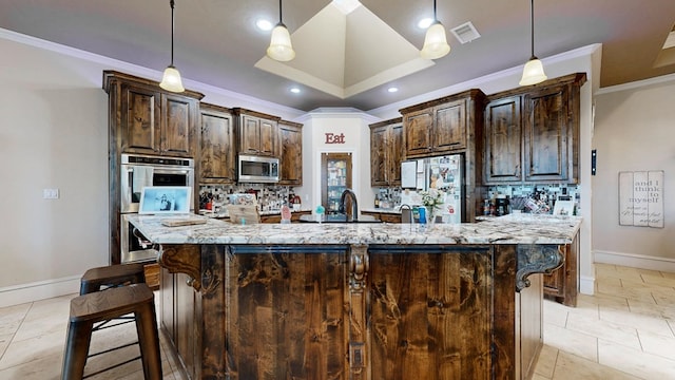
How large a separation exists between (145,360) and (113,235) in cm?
253

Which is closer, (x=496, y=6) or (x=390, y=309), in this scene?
(x=390, y=309)

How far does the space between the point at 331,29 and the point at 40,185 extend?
14.2ft

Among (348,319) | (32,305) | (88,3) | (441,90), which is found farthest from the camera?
(441,90)

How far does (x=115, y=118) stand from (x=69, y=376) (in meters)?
2.99

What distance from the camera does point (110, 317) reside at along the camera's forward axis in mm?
1360

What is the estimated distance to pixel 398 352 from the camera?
1.35 metres

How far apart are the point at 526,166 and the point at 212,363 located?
400cm

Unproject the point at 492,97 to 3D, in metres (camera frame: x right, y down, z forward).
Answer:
(2.18, -1.30, 3.87)

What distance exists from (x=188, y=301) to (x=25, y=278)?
314 cm

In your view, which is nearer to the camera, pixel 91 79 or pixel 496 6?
pixel 496 6

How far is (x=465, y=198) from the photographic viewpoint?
390cm

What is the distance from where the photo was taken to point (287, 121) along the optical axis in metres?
5.45

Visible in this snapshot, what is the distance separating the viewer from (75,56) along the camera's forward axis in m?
3.43

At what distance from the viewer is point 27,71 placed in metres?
3.18

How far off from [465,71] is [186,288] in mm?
4308

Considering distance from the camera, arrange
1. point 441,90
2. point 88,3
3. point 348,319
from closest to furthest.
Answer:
point 348,319, point 88,3, point 441,90

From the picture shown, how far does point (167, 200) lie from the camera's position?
3104 millimetres

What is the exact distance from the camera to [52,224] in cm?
332

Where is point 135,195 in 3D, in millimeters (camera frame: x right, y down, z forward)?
(-2488, 71, 3377)

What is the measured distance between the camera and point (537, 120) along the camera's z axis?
3.51 metres

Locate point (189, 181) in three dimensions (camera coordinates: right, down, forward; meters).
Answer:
(-2.06, -0.12, 3.82)
